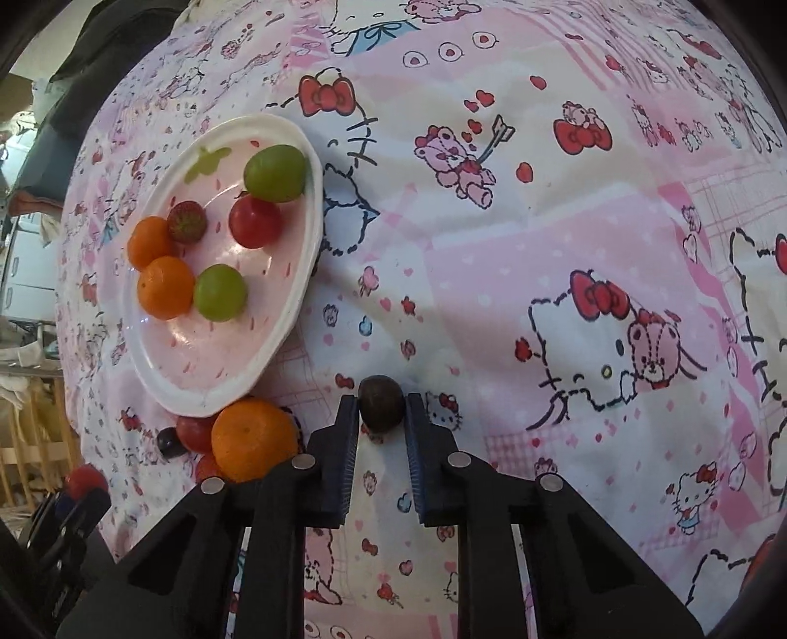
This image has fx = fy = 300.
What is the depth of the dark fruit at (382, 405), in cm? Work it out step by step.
Physical size ≈ 2.3 cm
Endpoints: (378, 375), (386, 432)
Size in the image = √((386 − 378)² + (432 − 375)²) = 58 px
Depth = focal length × physical size ÷ size in the image = 300 × 2.3 ÷ 58 = 11.9 cm
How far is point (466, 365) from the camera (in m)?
0.109
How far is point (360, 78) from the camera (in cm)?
12.8
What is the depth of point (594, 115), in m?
0.085
